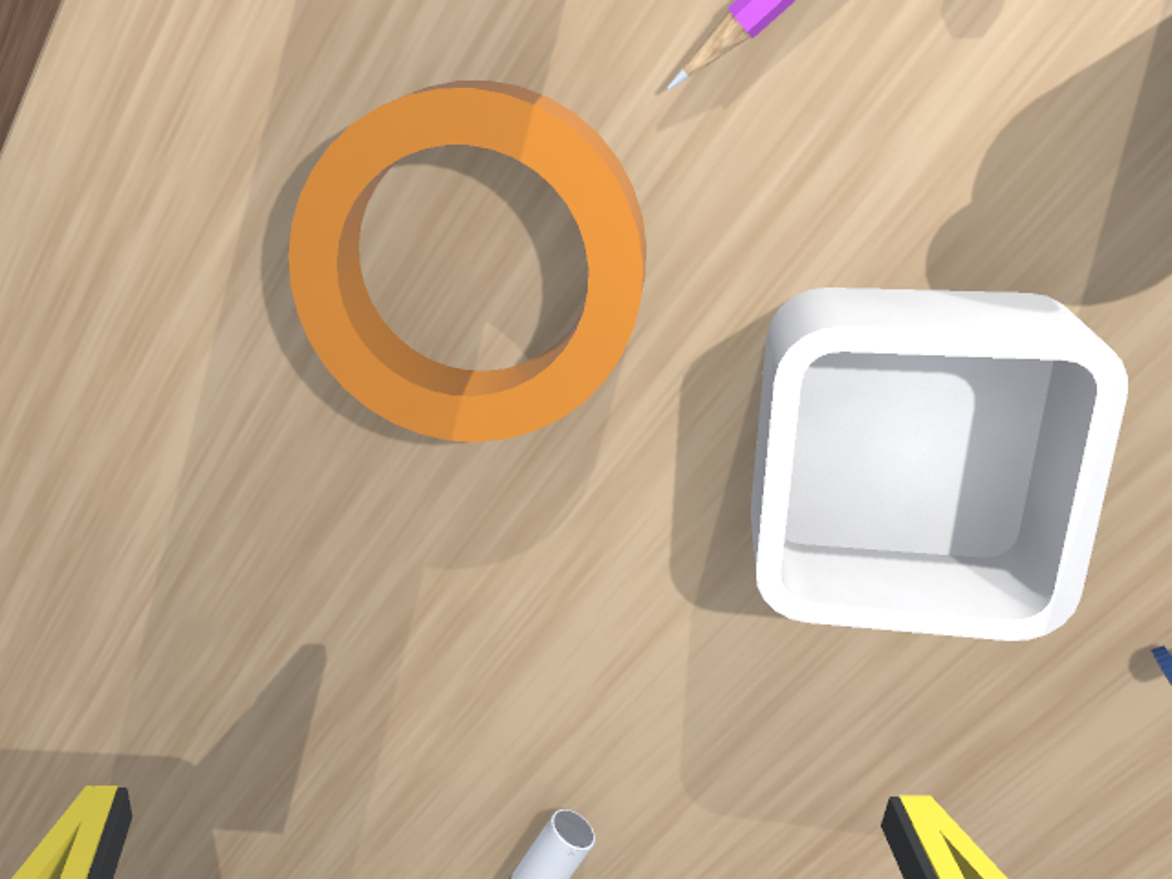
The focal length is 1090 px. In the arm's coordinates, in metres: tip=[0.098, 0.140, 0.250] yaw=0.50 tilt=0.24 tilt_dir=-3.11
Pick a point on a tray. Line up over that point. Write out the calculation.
Tray: at (931, 460)
Going straight down, the gripper lands at: (609, 360)
Error right in the picture ≈ 0.098 m
Error up in the picture ≈ -0.031 m
Picture right, in the arm's axes = (cos(yaw), sin(yaw)) = (cos(0.50), sin(0.50)) = (0.878, 0.479)
Picture up, in the arm's axes = (-sin(yaw), cos(yaw)) = (-0.479, 0.878)
Move = error right × picture right + error up × picture up = 0.098 × (0.878, 0.479) + (-0.031) × (-0.479, 0.878) = (0.101, 0.020) m
New position = tip + move = (0.098, 0.140) + (0.101, 0.020) = (0.199, 0.160) m
Length of the move = √(0.101² + 0.020²) = 0.103 m
Already lined up (within 0.02 m)? 0.103 ≥ 0.02, so no
